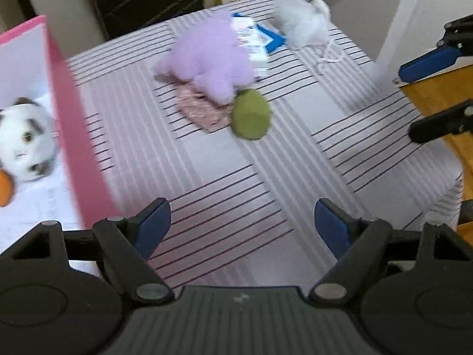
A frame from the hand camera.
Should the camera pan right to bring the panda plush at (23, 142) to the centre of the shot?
No.

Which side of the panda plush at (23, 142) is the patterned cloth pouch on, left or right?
Right.

